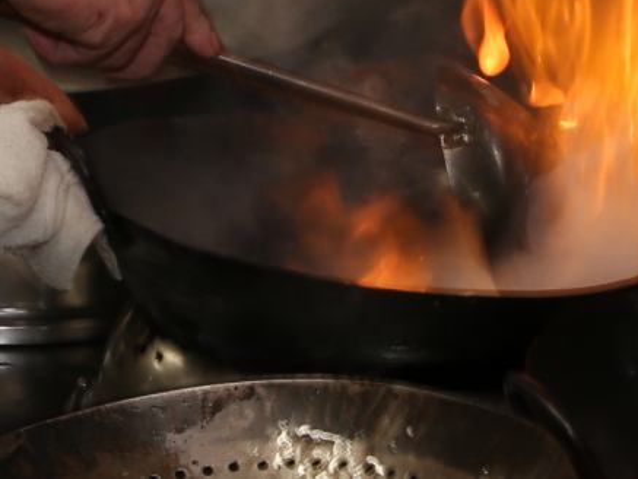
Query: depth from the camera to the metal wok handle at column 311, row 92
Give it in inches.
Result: around 45.2 inches
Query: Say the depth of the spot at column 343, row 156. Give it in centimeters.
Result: around 123.7 centimeters
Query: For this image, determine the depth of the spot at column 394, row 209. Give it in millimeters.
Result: around 1182 millimeters
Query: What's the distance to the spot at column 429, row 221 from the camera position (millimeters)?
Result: around 1161 millimeters
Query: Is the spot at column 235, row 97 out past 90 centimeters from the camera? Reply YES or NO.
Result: YES
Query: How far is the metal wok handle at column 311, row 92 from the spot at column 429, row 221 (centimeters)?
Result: around 12.4 centimeters
